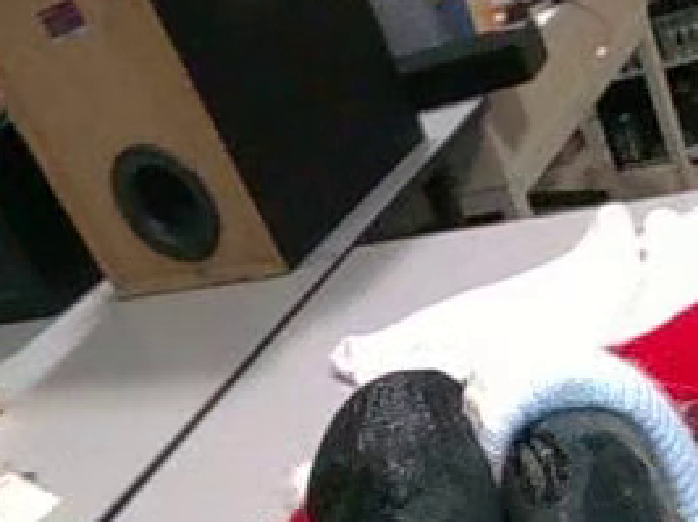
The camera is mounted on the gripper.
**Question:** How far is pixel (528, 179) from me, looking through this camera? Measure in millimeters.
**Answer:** Around 1193 millimeters.

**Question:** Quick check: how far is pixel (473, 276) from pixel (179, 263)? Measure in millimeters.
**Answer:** Around 319 millimeters.

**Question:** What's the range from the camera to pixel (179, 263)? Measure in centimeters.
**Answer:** Around 96.4 centimeters.

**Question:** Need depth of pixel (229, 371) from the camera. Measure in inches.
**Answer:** Around 30.9 inches.

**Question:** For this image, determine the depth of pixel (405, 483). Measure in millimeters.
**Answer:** Around 73 millimeters.

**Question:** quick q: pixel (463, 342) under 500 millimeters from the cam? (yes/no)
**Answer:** No.

